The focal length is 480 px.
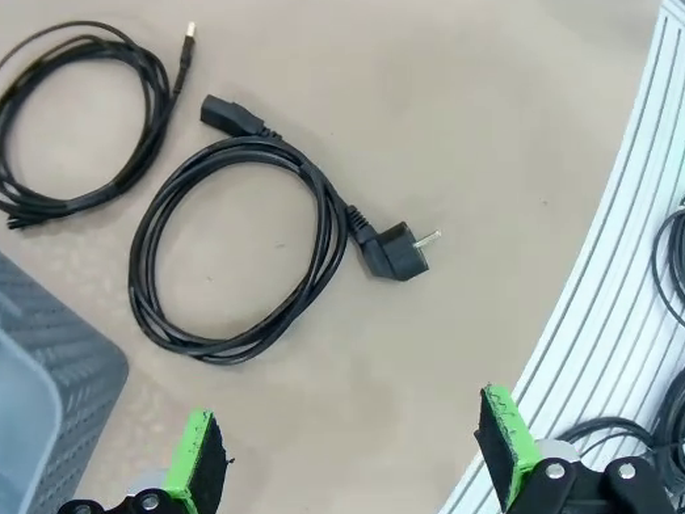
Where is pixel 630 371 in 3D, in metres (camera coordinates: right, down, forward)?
(0.360, 0.143, 0.506)

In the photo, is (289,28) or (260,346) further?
(289,28)

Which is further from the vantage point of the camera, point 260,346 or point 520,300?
point 520,300

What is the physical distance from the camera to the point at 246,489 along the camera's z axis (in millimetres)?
323

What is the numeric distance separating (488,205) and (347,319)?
0.445 ft

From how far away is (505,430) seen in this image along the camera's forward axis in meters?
0.11

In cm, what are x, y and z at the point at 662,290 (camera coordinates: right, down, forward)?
(40.5, 4.2, 50.6)

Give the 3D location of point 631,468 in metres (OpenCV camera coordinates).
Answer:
(0.063, 0.046, 0.083)

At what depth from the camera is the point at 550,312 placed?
34.6 centimetres

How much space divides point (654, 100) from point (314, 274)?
1.758ft

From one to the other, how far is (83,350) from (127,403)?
71 millimetres

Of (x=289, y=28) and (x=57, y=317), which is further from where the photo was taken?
(x=289, y=28)

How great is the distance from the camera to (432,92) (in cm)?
34.4

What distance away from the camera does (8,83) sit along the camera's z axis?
0.32m

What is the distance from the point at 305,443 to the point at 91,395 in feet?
0.51

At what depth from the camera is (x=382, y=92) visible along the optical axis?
0.34 meters

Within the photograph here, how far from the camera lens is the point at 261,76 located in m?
0.34

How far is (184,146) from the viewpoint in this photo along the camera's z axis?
1.080 feet

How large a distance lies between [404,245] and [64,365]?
221mm

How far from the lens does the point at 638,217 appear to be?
1.681ft

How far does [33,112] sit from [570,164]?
17.45 inches
